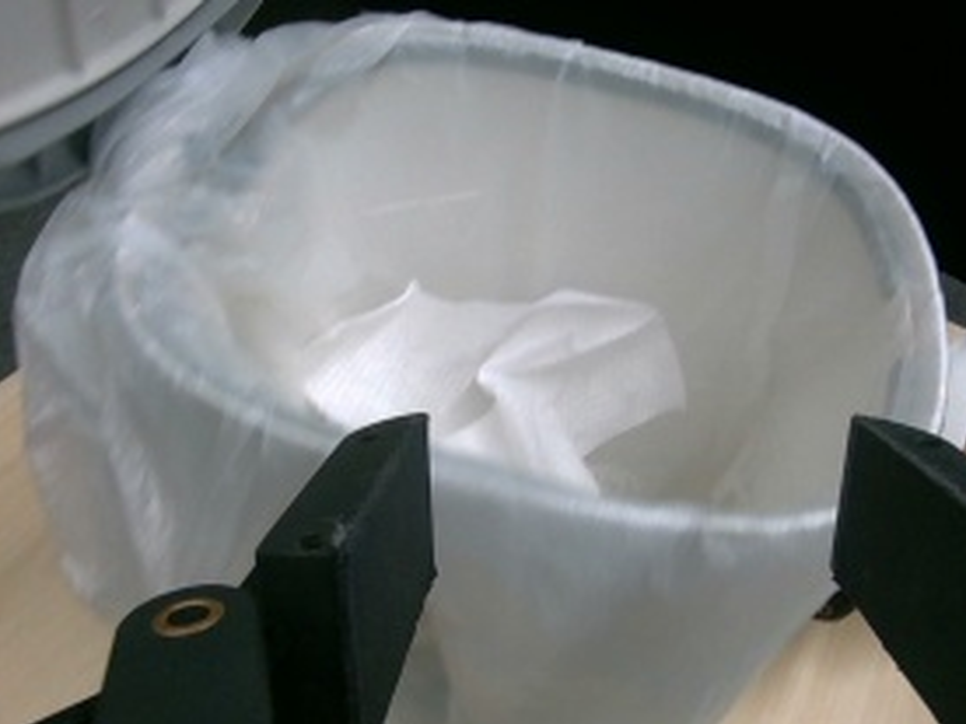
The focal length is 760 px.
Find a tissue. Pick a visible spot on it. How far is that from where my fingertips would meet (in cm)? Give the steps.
Where the fingertips would meet: pixel (635, 470), depth ≈ 11.4 cm
Tissue: pixel (512, 375), depth ≈ 29.4 cm
Forward = object depth - fingertip depth = 29.4 - 11.4 = 18.0 cm
Right of the fingertips ≈ -3.2 cm
Down from the fingertips ≈ -2.5 cm
Straight-line distance = √(forward² + right² + down²) = √(18.0² + (-3.2)² + (-2.5)²) = 18.5 cm
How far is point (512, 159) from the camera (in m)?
0.28
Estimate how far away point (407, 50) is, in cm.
25.1
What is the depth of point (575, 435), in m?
0.31
